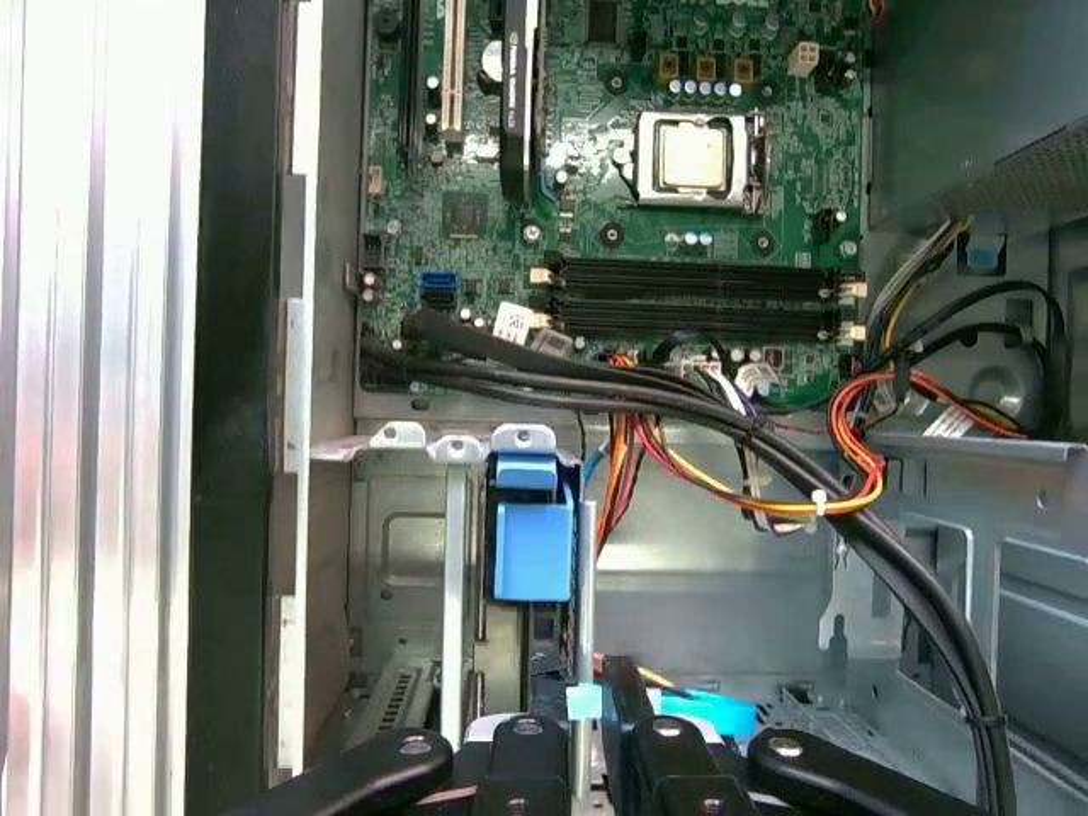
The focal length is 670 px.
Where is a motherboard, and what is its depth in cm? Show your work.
Pixel: (599, 177)
Opposite edges: (365, 187), (861, 203)
Size in the image = √((861 - 365)² + (203 - 187)²) = 496 px
True size ≈ 24.6 cm
Distance = focal length · true size / size in the image = 670 · 24.6 / 496 = 33.2 cm
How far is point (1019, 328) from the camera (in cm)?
34.7
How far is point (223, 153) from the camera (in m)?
0.164
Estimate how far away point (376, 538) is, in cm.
33.8
